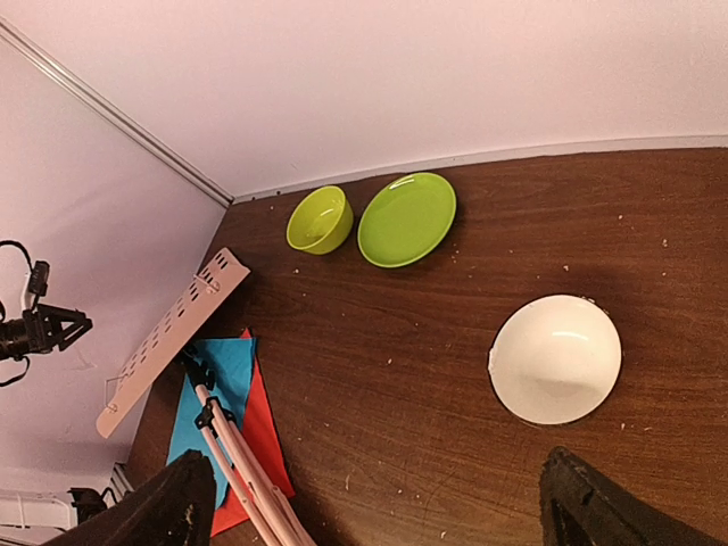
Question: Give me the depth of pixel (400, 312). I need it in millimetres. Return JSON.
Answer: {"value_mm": 469}

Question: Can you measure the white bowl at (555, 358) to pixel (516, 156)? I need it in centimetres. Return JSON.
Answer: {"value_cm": 28.4}

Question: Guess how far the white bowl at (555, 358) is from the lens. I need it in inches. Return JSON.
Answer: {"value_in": 12.5}

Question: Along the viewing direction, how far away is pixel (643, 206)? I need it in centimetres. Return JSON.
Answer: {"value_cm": 34.4}

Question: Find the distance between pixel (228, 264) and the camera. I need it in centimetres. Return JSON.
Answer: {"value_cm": 67.5}

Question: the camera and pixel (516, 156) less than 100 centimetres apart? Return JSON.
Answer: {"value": true}

